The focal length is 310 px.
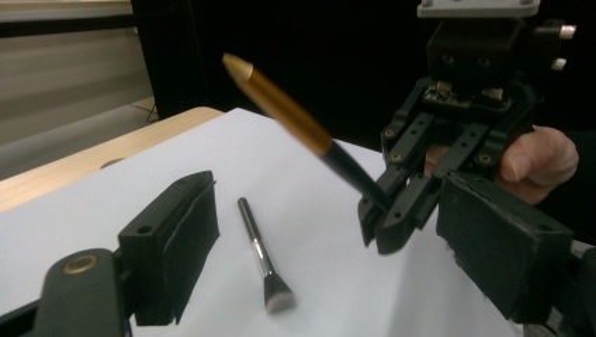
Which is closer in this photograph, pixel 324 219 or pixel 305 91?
pixel 324 219

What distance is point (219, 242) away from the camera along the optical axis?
0.32 m

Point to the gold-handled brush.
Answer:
(295,122)

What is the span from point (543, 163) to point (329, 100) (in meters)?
0.98

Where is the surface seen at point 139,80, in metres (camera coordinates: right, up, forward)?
(-0.862, 0.481, 1.660)

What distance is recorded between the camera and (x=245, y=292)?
26.8cm

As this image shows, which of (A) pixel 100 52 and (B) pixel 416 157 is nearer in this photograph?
(B) pixel 416 157

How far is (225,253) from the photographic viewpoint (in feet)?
1.00

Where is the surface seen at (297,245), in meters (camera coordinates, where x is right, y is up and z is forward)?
(0.000, -0.081, 0.321)

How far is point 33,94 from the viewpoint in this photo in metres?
1.24

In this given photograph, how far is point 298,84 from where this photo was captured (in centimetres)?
115.9

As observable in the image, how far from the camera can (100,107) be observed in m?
1.50

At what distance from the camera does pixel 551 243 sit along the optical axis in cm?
6.1

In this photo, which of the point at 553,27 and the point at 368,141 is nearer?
the point at 553,27

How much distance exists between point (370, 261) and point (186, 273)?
10.48 inches

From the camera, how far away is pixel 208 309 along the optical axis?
0.828 feet

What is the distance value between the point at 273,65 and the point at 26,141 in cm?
124.1

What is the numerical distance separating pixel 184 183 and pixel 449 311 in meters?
0.28
